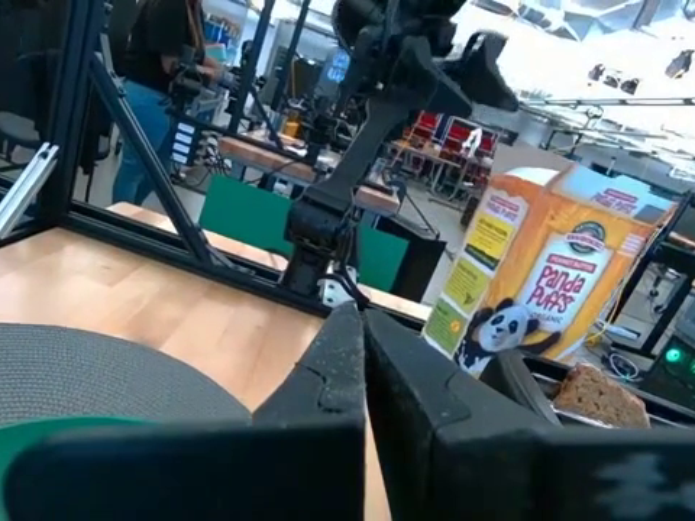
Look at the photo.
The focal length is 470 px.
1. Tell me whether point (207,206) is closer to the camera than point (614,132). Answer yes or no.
yes
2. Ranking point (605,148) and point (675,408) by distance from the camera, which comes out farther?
point (605,148)
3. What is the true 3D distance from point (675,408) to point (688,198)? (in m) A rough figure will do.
3.9
